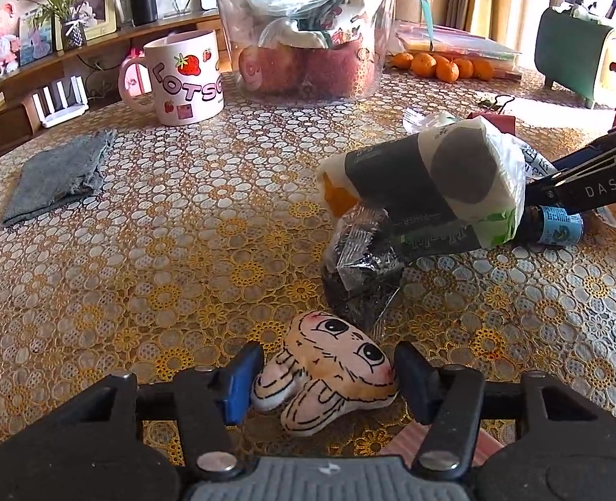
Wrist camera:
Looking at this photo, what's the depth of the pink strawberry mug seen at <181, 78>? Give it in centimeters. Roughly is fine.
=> 34
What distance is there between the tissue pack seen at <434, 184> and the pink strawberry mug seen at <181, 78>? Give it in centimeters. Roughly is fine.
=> 30
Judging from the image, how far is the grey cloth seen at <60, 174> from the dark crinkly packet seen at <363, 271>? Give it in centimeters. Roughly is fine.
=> 31
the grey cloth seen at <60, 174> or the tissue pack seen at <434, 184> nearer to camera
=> tissue pack
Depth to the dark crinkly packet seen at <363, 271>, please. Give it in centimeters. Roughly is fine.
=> 16
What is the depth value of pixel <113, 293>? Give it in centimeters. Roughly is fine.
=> 20
